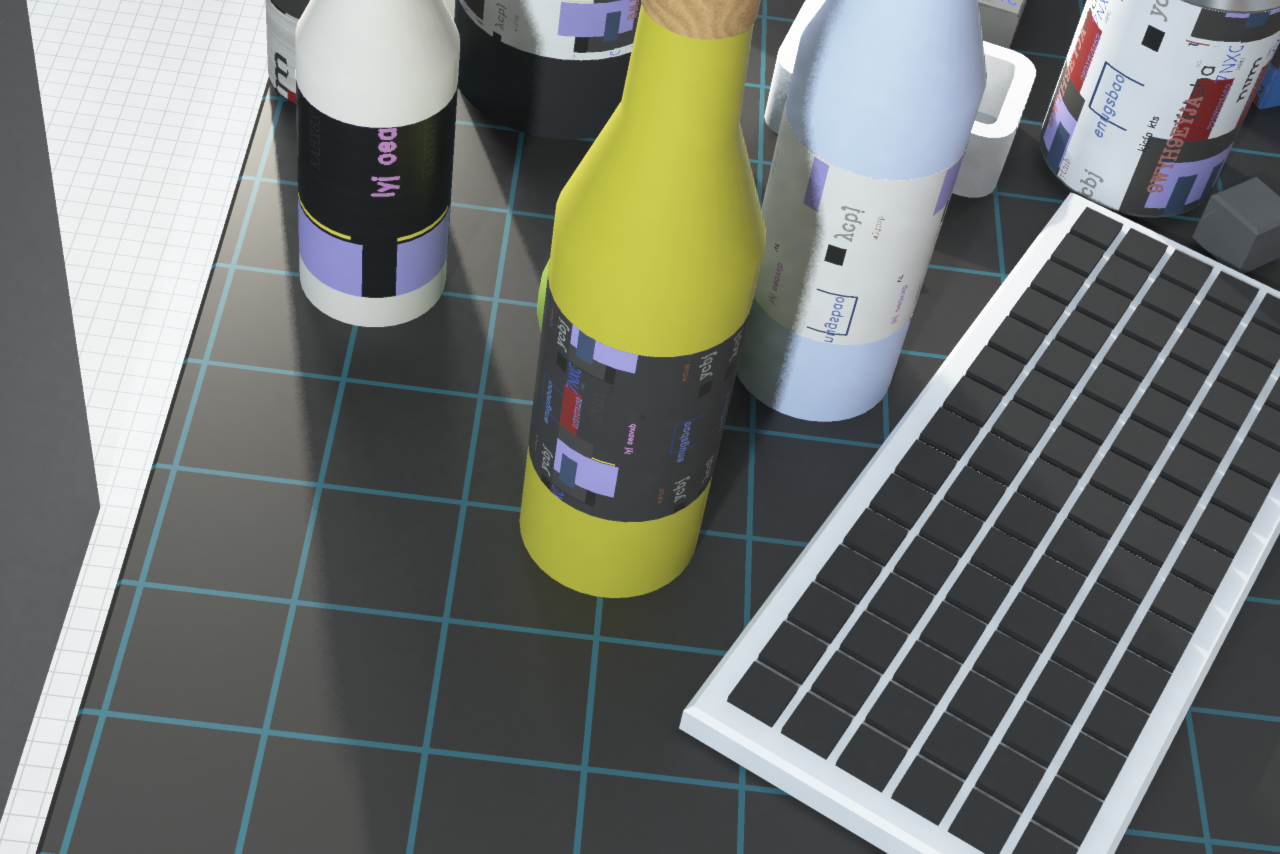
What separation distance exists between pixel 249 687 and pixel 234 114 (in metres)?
1.52

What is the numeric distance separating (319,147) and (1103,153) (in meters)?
0.32

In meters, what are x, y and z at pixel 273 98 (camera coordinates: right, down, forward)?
(-0.146, -0.131, 0.767)

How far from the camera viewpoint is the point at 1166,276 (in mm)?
737

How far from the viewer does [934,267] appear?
0.75 m

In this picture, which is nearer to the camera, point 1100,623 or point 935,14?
point 935,14

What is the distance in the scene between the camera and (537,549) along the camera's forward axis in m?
0.63

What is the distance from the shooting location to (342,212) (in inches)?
25.67

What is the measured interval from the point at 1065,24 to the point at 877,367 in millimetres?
270

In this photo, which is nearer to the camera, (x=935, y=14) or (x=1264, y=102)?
(x=935, y=14)

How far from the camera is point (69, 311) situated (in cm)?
147.7

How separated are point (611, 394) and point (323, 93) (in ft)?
0.49

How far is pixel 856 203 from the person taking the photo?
0.61 m

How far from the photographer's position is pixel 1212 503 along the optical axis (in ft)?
2.18

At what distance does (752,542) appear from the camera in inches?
25.52

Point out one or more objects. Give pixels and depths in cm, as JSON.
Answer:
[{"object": "block", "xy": [1242, 226], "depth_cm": 75.1}]

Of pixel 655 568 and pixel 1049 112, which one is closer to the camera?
pixel 655 568

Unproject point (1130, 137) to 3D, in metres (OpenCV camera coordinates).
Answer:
(0.191, -0.113, 0.750)
